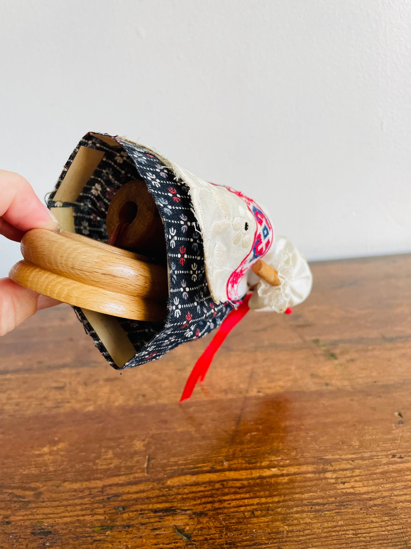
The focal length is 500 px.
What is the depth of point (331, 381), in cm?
26.6
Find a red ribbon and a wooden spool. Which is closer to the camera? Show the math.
Red ribbon: at (214, 347), depth: about 25.0 cm
Wooden spool: at (92, 275), depth: about 17.0 cm
Depths: 17.0 < 25.0
Answer: wooden spool
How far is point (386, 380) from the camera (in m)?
0.264
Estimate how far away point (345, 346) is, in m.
0.296
